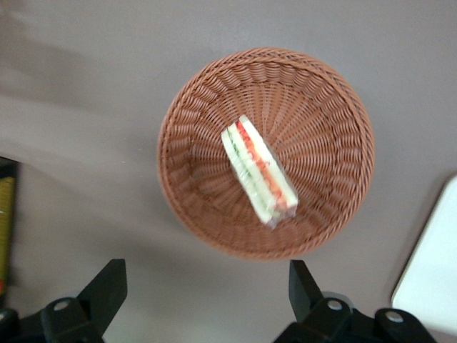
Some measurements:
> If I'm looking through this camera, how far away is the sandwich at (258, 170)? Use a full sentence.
The sandwich at (258, 170) appears at a camera distance of 0.339 m.
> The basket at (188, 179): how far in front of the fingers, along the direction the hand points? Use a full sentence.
To be level with the basket at (188, 179), the gripper must still advance 0.267 m.
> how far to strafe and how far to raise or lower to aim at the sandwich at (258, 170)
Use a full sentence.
The gripper is lined up with the sandwich at (258, 170) once it moves 0.048 m right and 0.028 m up.
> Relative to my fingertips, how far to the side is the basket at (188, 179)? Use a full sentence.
The lateral shift required before the jaws line up with the basket at (188, 179) is 0.051 m left.
